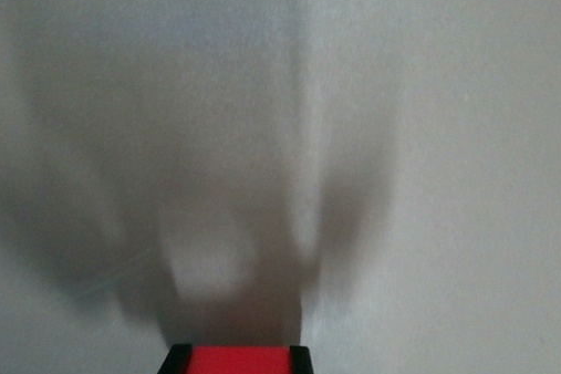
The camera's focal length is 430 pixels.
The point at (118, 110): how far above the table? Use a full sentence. Relative to the table, the height of the point at (118, 110) is 0.0 cm.
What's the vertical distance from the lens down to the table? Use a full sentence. The camera is 14.9 cm above the table.
